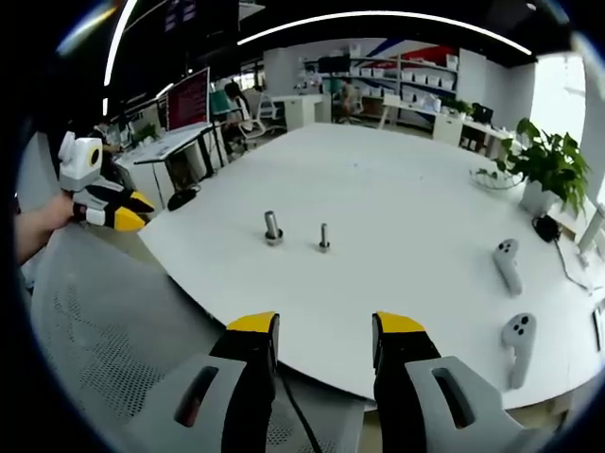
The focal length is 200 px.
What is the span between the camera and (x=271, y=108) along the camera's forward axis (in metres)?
3.638

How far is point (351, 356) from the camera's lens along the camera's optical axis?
0.725 feet

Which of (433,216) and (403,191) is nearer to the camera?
(433,216)

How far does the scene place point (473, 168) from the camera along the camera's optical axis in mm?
664

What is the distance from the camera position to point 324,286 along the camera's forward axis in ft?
1.012

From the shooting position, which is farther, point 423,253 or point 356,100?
point 356,100

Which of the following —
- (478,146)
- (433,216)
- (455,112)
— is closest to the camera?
(433,216)

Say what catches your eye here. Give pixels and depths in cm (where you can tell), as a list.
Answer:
- grey mesh chair (104, 321)
- thin threaded bolt (324, 237): 35.0 cm
- potted plant (546, 165)
- thick stud (273, 227): 36.5 cm

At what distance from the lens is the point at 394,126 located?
4207mm

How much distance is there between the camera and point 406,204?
466 mm

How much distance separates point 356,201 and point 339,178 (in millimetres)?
125

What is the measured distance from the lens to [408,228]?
0.398 m

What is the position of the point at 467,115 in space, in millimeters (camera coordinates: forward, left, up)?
(2193, -2465, 1821)

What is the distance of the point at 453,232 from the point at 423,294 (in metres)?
0.196

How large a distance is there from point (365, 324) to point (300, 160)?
0.596m

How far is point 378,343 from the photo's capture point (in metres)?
0.079

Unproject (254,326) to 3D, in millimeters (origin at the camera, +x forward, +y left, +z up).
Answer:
(87, 31, -49)

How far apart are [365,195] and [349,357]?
385 millimetres
